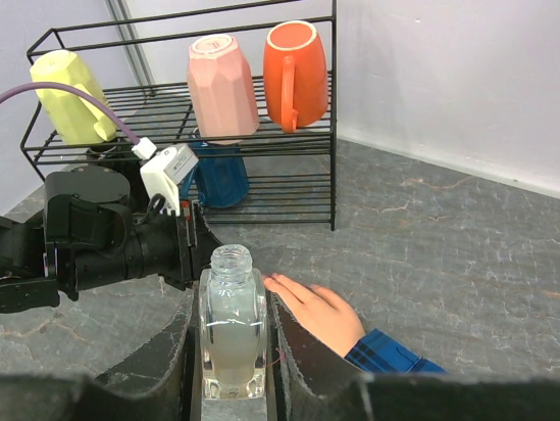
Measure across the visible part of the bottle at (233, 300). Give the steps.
True span ~ 5.1 cm
Edges: (233, 245), (233, 399)
Span in the image = 399 - 245 = 154 px
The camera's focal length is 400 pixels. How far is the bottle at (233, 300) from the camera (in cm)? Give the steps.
Distance from the camera = focal length * true span / span in the image = 400 * 5.1 / 154 = 13.2 cm
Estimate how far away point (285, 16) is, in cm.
64.2
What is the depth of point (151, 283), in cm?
57.7
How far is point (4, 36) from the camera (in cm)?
69.6
